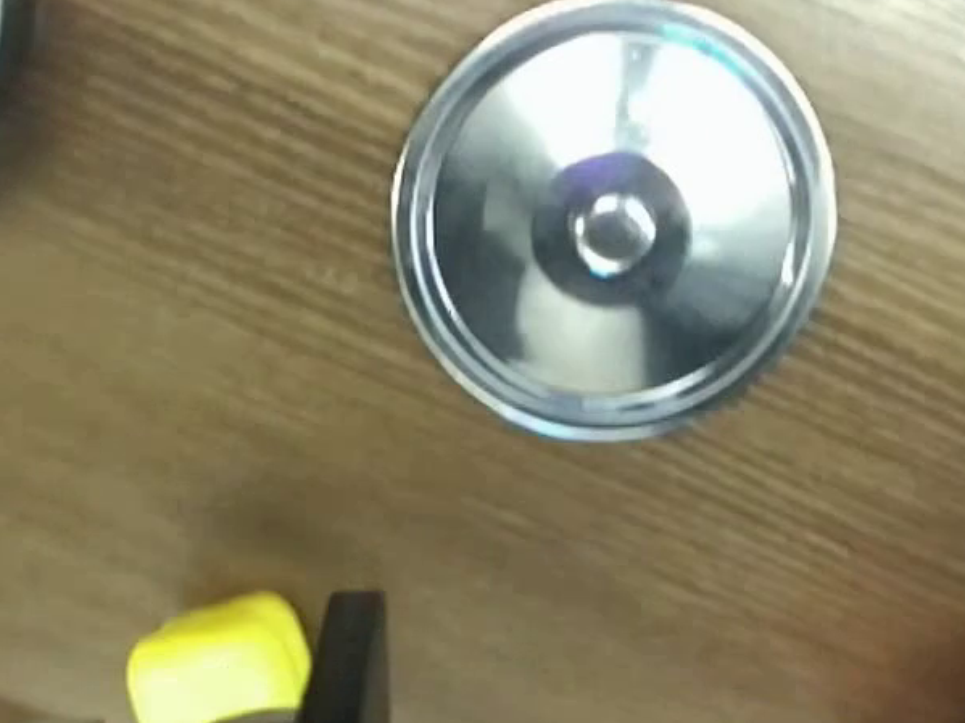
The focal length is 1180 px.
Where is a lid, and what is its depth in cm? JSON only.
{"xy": [616, 173], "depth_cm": 26.0}
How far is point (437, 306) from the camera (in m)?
0.270
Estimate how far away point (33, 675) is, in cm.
30.6
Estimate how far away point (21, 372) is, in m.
0.280
